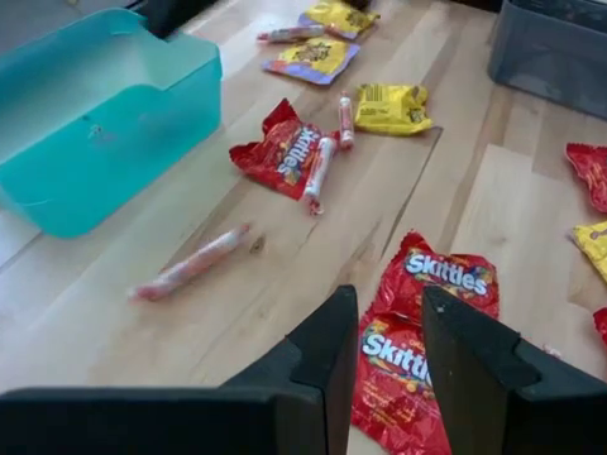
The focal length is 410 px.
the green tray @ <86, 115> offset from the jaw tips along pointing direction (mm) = 278
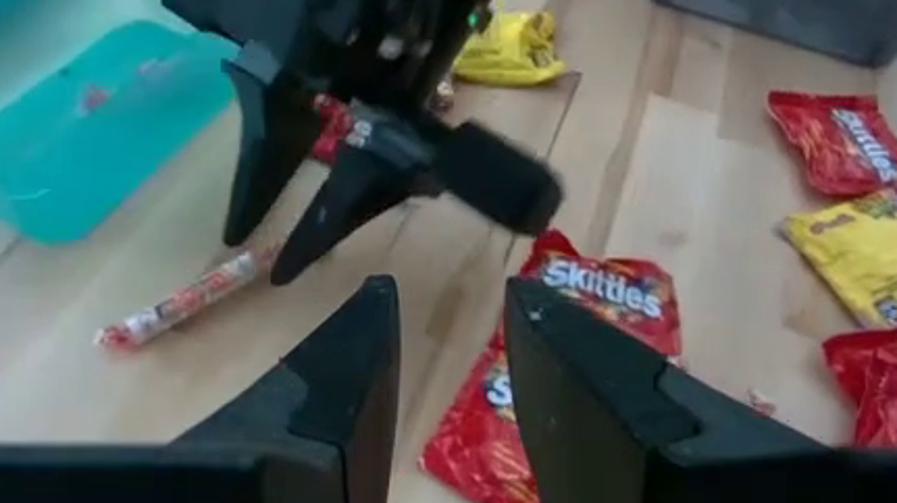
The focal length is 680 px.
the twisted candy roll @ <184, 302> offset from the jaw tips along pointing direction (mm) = 172
